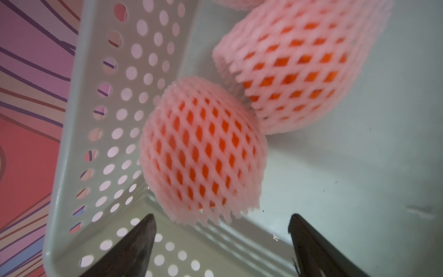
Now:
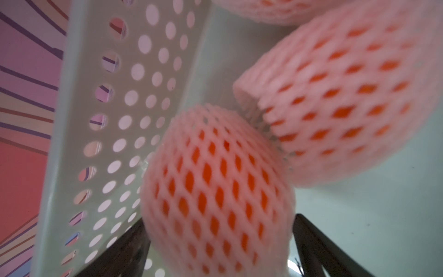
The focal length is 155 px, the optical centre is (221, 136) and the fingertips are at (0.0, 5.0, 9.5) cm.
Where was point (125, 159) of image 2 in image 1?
[126, 129]
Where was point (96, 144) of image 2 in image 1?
[103, 109]
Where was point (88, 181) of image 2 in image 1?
[96, 142]
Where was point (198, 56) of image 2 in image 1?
[189, 43]
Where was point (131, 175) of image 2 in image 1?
[132, 145]
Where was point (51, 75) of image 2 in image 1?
[61, 66]
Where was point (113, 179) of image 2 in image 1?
[116, 145]
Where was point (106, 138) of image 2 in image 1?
[111, 106]
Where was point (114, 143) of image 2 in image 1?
[117, 111]
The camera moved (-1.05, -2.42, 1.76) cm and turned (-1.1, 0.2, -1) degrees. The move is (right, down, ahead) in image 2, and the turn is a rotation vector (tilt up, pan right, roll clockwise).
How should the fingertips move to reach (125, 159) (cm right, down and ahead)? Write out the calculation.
Match in image 1: (126, 129)
Lens distortion: small
With the camera's turn undone = (126, 129) rotated by (1.1, -0.2, 1) degrees = (125, 124)
Parallax in y = 124 − 159 = -35 px
Pixels from centre = 124 − 136 = -12 px
Depth = (focal length × move down − pixels from centre × move ahead) / parallax = (155 × (-2.42) − (-12) × 1.76) / (-35) = (-375.1 − (-21.12)) / (-35) = -353.98 / (-35) = 10.1 cm
Right of the camera = (x − centre x) × depth / focal length = (125 − 221) × 10.1 / 155 = -6.3 cm
Down from the camera = (y − centre y) × depth / focal length = (159 − 136) × 10.1 / 155 = 1.5 cm
From the fingertips = (right, down, depth) − fingertips = (-6.3, 1.5, 10.1) − (0.0, 5.0, 9.5) = (-6.3, -3.5, 0.6) cm
Would the fingertips close on that exact spot? no
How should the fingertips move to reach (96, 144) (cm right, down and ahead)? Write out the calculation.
Match in image 1: (103, 109)
Lens distortion: small
With the camera's turn undone = (103, 109) rotated by (1.1, -0.2, 1) degrees = (102, 104)
Parallax in y = 104 − 144 = -40 px
Pixels from centre = 104 − 136 = -32 px
Depth = (focal length × move down − pixels from centre × move ahead) / parallax = (155 × (-2.42) − (-32) × 1.76) / (-40) = (-375.1 − (-56.32)) / (-40) = -318.78 / (-40) = 8.0 cm
Right of the camera = (x − centre x) × depth / focal length = (96 − 221) × 8.0 / 155 = -6.5 cm
Down from the camera = (y − centre y) × depth / focal length = (144 − 136) × 8.0 / 155 = 0.4 cm
From the fingertips = (right, down, depth) − fingertips = (-6.5, 0.4, 8.0) − (0.0, 5.0, 9.5) = (-6.5, -4.6, -1.5) cm
Would the fingertips close on that exact spot? no
